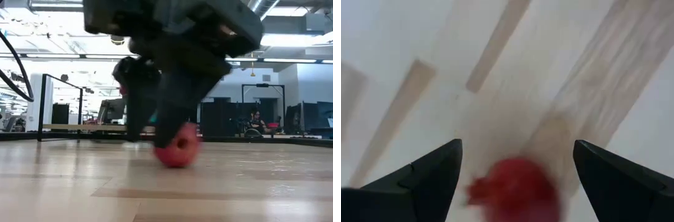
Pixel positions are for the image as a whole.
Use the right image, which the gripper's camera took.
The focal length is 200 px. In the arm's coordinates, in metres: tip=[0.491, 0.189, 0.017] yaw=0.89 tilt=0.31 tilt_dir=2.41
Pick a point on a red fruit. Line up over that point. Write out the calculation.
Red fruit: pixel (514, 183)
Going straight down, the gripper lands at: (516, 141)
Gap right in the picture ≈ -0.001 m
Gap up in the picture ≈ -0.024 m
Picture right, in the arm's axes = (cos(yaw), sin(yaw)) = (cos(0.89), sin(0.89)) = (0.629, 0.777)
Picture up, in the arm's axes = (-sin(yaw), cos(yaw)) = (-0.777, 0.629)
Move = gap right * picture right + gap up * picture up = -0.001 * (0.629, 0.777) + (-0.024) * (-0.777, 0.629) = (0.018, -0.016) m
Target = tip + move = (0.491, 0.189) + (0.018, -0.016) = (0.509, 0.173) m
Length of the move = sqrt(0.018^2 + (-0.016)^2) = 0.024 m
Lined up before moving (within 0.02 m)? 0.024 >= 0.02, so no
